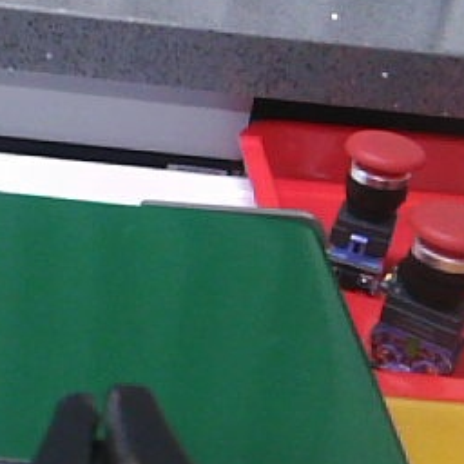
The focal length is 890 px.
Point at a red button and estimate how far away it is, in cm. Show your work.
Position in the image: (379, 151)
Edges: (348, 153), (423, 153)
Size in pixels = 423 - 348 = 75 px
Physical size ~ 3.5 cm
Depth = focal length * physical size / size in pixels = 890 * 3.5 / 75 = 41.5 cm
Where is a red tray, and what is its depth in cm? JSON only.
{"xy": [294, 160], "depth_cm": 55.0}
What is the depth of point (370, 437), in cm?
26.7
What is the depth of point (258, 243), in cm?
35.6
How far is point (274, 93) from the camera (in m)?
0.523
